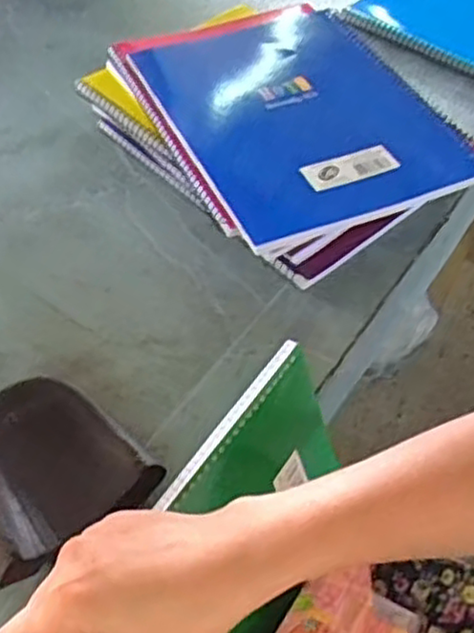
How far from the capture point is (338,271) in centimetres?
52.3

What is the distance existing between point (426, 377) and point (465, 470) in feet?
3.81

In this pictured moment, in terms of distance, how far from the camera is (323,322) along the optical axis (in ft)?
1.62

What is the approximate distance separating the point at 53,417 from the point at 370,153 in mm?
299

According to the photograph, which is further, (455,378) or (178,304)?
(455,378)

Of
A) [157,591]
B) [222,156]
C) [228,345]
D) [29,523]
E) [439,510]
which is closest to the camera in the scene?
[157,591]

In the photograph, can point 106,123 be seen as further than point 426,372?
No

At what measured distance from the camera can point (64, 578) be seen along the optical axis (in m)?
0.29

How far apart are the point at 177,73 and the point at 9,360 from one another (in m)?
0.28

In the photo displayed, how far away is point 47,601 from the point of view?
0.929ft

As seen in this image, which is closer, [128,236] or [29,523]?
[29,523]

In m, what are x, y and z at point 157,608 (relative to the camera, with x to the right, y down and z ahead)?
(-0.031, 0.115, 0.286)

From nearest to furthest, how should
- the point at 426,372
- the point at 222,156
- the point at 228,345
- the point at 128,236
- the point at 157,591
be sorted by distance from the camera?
the point at 157,591, the point at 228,345, the point at 128,236, the point at 222,156, the point at 426,372

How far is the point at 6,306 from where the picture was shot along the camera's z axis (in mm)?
493

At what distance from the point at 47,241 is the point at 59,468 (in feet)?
0.66

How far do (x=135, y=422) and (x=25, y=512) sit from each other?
8.7 centimetres

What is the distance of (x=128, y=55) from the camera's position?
0.61 metres

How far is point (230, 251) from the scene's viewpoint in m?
0.53

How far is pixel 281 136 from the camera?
575 mm

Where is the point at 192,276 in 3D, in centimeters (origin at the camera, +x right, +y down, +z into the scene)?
(-3.2, -2.9, 51.5)

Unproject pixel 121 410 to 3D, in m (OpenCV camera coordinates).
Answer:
(-0.071, 0.058, 0.445)

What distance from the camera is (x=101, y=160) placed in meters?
0.60

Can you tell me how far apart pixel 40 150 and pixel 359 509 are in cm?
42.1
